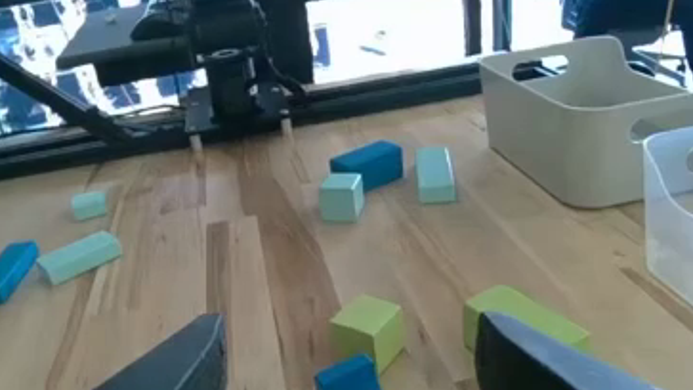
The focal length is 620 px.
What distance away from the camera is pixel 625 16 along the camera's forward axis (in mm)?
2836

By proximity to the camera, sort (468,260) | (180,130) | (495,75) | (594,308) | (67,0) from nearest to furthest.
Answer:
1. (594,308)
2. (468,260)
3. (495,75)
4. (180,130)
5. (67,0)

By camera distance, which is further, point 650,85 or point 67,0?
point 67,0

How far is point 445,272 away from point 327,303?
85mm

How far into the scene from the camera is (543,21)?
2.791 meters

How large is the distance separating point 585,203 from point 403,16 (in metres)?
3.189

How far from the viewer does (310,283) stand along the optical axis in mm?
431

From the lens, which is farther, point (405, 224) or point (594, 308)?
point (405, 224)

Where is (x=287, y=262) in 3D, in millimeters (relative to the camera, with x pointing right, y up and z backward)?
(-45, -51, -459)

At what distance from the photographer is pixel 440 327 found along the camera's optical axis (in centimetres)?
37.2

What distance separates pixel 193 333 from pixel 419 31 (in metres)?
3.607

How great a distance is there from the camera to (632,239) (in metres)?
0.440

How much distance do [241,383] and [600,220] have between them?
0.290 meters

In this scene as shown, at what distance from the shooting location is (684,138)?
393mm

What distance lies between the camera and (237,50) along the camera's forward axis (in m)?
0.701

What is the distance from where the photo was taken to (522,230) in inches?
18.46

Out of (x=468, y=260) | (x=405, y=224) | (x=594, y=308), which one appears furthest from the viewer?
(x=405, y=224)

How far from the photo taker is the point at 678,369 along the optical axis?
12.70 inches

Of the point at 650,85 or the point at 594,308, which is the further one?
the point at 650,85

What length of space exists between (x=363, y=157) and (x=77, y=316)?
0.274m

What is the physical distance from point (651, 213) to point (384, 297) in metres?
0.168

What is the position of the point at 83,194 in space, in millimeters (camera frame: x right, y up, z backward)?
(-265, 1, -603)

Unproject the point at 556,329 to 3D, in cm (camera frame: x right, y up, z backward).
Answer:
(10.4, -6.8, -31.3)
